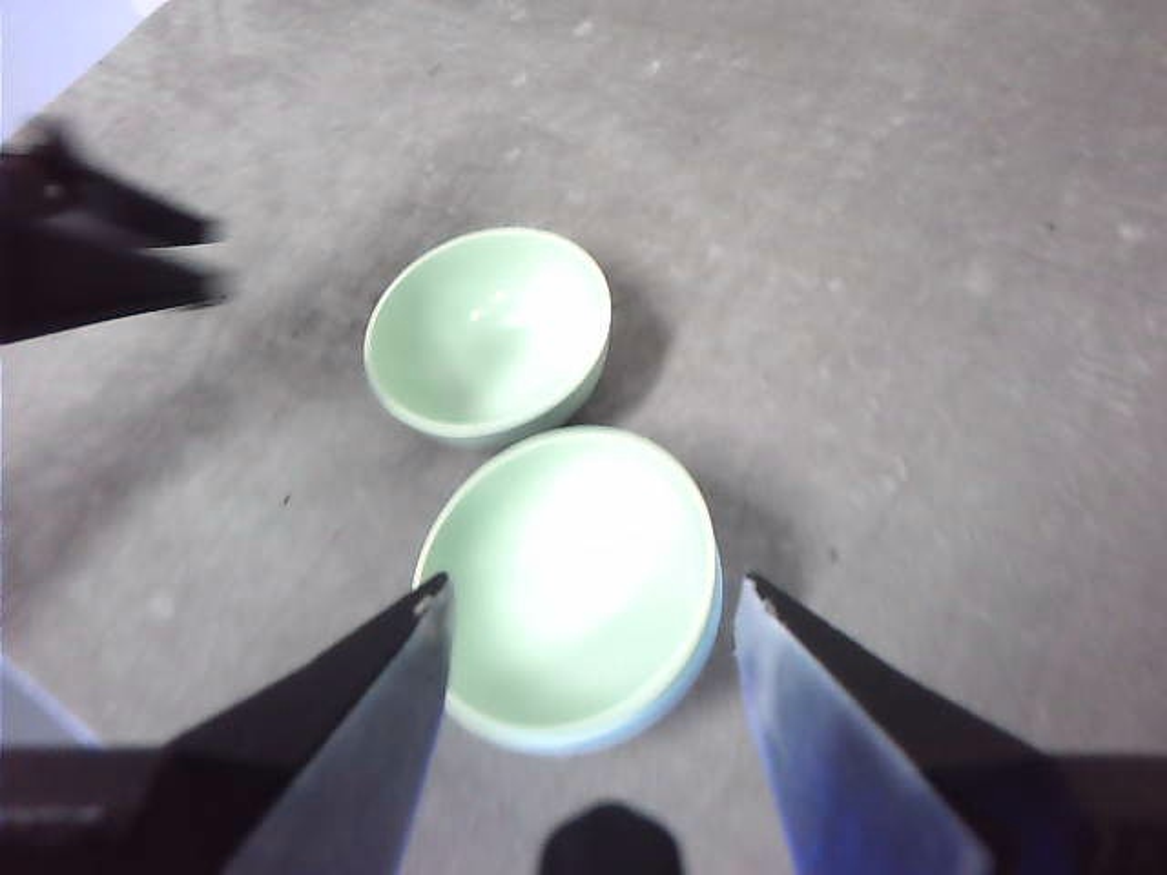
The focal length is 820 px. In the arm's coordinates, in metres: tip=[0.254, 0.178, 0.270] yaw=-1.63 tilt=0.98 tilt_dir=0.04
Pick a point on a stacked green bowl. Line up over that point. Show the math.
Stacked green bowl: pixel (577, 584)
Spot straight below the gripper: (682, 846)
Gap right in the picture ≈ -0.043 m
Gap up in the picture ≈ 0.110 m
Picture right, in the arm's axes = (cos(yaw), sin(yaw)) = (cos(-1.63), sin(-1.63)) = (-0.059, -0.998)
Picture up, in the arm's axes = (-sin(yaw), cos(yaw)) = (0.998, -0.059)
Move = gap right × picture right + gap up × picture up = -0.043 × (-0.059, -0.998) + 0.110 × (0.998, -0.059) = (0.112, 0.036) m
Goal = tip + move = (0.254, 0.178) + (0.112, 0.036) = (0.366, 0.214) m
Length of the move = √(0.112² + 0.036²) = 0.118 m
Already lined up (within 0.02 m)? 0.118 ≥ 0.02, so no
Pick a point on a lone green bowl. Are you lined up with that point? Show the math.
Lone green bowl: pixel (489, 329)
Spot straight below the gripper: (682, 846)
Gap right in the picture ≈ -0.100 m
Gap up in the picture ≈ 0.282 m
Picture right, in the arm's axes = (cos(yaw), sin(yaw)) = (cos(-1.63), sin(-1.63)) = (-0.059, -0.998)
Picture up, in the arm's axes = (-sin(yaw), cos(yaw)) = (0.998, -0.059)
Move = gap right × picture right + gap up × picture up = -0.100 × (-0.059, -0.998) + 0.282 × (0.998, -0.059) = (0.287, 0.083) m
Goal = tip + move = (0.254, 0.178) + (0.287, 0.083) = (0.541, 0.261) m
Length of the move = √(0.287² + 0.083²) = 0.299 m
Lined up (within 0.02 m)? 0.299 ≥ 0.02, so no
